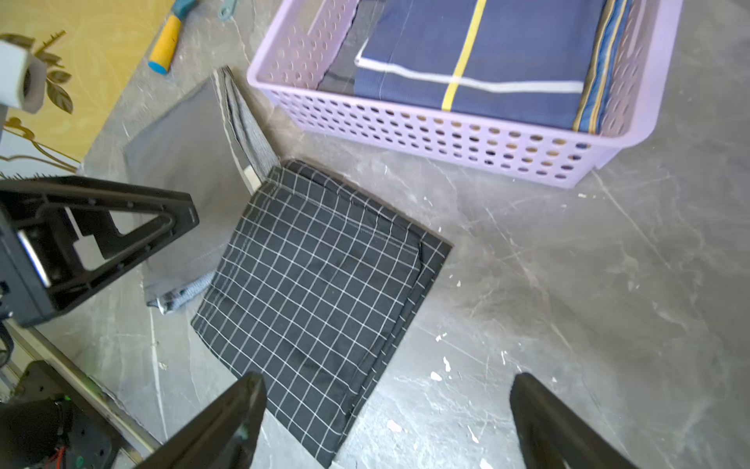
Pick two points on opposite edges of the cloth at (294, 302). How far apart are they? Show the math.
Real span ≈ 20.9 cm
Edge pixels: (221, 261), (391, 357)
Apparent span = sqrt((391 - 221)^2 + (357 - 261)^2) = 195 px
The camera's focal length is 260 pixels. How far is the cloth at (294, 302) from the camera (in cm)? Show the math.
Depth = focal length * real span / apparent span = 260 * 20.9 / 195 = 27.9 cm
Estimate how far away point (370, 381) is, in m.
0.24
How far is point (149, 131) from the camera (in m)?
0.40
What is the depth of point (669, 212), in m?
0.22
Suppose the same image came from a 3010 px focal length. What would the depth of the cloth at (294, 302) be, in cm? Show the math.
Depth = focal length * real span / apparent span = 3010 * 20.9 / 195 = 322.6 cm
